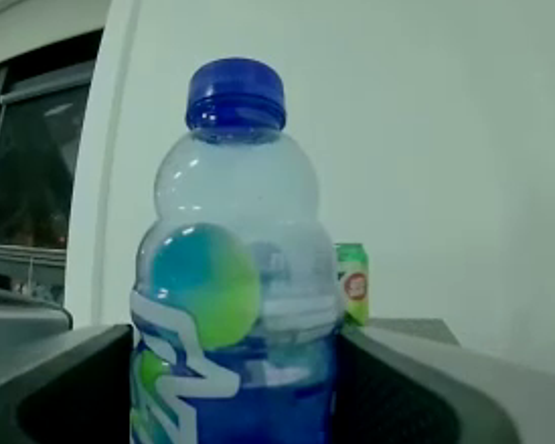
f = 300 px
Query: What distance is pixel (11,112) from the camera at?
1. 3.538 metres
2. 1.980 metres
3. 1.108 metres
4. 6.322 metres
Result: 3.
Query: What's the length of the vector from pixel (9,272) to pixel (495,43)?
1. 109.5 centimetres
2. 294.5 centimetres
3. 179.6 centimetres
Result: 3.
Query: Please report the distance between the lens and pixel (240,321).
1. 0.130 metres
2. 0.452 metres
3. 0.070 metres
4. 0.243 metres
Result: 3.
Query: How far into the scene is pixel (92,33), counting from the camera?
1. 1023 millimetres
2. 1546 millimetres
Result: 1.
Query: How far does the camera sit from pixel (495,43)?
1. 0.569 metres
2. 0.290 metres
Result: 1.
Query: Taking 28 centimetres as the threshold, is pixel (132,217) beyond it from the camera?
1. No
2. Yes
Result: 2.
